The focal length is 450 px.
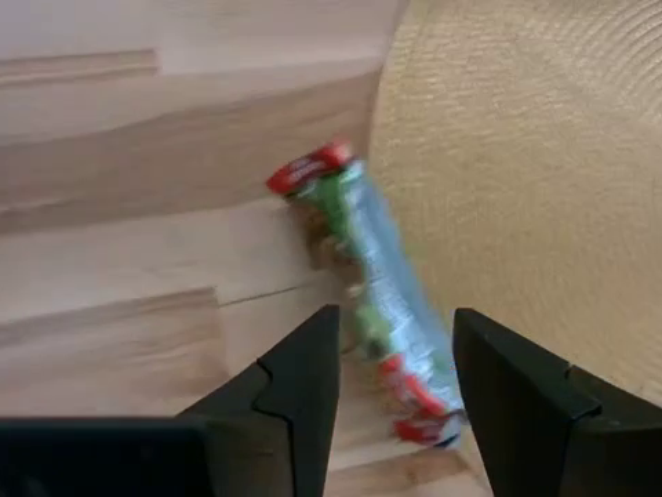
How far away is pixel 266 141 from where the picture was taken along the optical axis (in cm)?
19.1

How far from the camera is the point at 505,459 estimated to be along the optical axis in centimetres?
7.4

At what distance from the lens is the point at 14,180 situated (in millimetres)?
180

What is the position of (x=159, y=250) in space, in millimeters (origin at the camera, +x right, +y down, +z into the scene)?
(-70, 1, 187)

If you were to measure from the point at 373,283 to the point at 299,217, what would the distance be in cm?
4.4

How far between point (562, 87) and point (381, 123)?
0.09m

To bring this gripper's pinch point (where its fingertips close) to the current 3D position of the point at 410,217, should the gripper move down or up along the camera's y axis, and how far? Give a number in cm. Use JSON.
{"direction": "up", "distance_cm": 3.4}

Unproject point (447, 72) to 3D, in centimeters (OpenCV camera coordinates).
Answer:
(5.3, -7.9, 19.8)

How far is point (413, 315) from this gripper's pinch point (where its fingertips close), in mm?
71

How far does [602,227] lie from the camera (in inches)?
8.29

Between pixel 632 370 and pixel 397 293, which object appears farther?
pixel 632 370

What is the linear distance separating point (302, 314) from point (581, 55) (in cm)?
18.0

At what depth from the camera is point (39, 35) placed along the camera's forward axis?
0.18 m

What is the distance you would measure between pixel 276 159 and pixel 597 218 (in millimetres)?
157

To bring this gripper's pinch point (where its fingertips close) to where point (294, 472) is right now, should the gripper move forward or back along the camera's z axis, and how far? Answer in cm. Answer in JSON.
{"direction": "back", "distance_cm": 4.3}

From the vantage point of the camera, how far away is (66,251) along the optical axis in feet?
0.60

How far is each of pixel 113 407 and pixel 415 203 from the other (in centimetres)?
15.2

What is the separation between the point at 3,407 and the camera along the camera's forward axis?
0.598ft

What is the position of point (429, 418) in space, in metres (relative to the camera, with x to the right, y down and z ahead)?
(0.040, 0.069, 0.178)

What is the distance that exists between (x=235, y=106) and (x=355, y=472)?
168mm

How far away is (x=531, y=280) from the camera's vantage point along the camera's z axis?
0.677 feet

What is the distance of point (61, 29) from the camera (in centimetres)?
18.1

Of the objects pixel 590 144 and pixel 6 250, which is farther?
pixel 590 144

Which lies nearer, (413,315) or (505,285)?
(413,315)

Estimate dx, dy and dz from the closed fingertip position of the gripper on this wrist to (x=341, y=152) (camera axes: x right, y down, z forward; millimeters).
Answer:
(-14, -55, 57)
